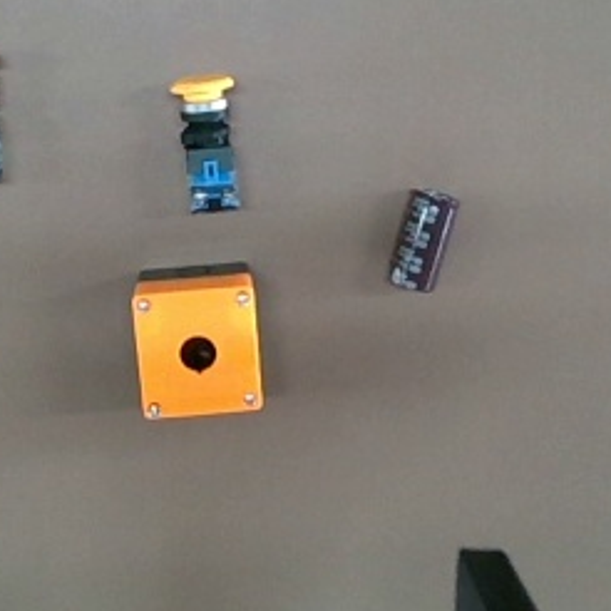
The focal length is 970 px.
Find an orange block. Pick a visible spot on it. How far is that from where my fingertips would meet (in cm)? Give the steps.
Where the fingertips would meet: at (183, 572), depth ≈ 16.4 cm
Orange block: at (199, 356), depth ≈ 57.8 cm
Ahead = object depth - fingertip depth = 57.8 - 16.4 = 41.4 cm
Right of the fingertips ≈ -1.8 cm
Down from the fingertips ≈ 2.1 cm
Distance = sqrt(ahead^2 + right^2 + down^2) = sqrt(41.4^2 + (-1.8)^2 + 2.1^2) = 41.5 cm
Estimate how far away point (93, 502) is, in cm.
65.5
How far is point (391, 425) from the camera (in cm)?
65.2
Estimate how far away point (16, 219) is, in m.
0.613
